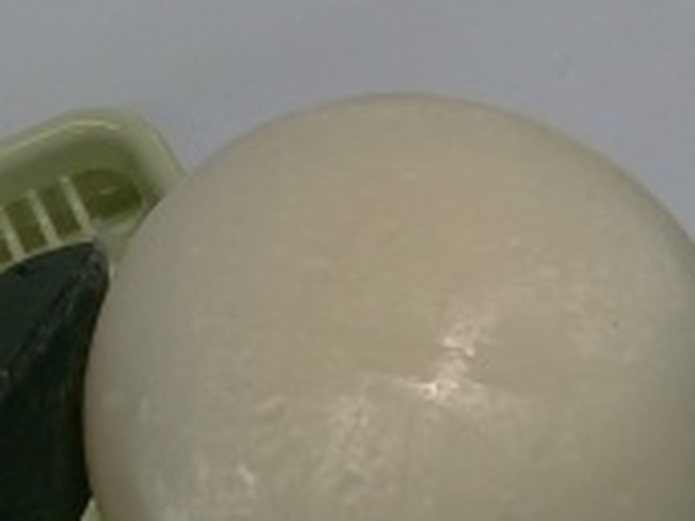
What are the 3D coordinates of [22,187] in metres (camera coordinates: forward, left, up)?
(0.204, 0.077, 0.017)

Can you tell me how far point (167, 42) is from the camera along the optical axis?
0.26m

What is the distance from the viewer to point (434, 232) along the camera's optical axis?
80 mm

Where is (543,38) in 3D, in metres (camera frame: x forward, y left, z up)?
(0.261, -0.058, 0.066)

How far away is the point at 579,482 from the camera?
0.237 ft

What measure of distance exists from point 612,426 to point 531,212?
20mm

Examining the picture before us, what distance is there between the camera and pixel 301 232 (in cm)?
8.1

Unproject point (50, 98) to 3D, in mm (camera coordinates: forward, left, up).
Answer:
(247, 86, 47)

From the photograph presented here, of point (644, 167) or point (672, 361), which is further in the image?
point (644, 167)

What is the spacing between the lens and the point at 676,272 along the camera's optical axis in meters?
0.08

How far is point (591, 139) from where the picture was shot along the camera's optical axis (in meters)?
0.24

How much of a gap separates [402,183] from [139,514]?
0.124 ft

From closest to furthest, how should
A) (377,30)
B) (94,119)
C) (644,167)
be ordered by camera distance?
1. (94,119)
2. (644,167)
3. (377,30)

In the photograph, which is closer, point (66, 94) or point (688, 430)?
point (688, 430)

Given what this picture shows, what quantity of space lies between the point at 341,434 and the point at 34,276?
1.44 inches

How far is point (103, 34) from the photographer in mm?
259

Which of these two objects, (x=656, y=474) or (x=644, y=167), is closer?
(x=656, y=474)

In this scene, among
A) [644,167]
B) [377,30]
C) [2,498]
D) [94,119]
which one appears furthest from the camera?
[377,30]

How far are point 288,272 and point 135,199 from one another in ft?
0.47

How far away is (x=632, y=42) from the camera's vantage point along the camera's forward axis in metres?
0.26

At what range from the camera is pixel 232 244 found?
0.08 m
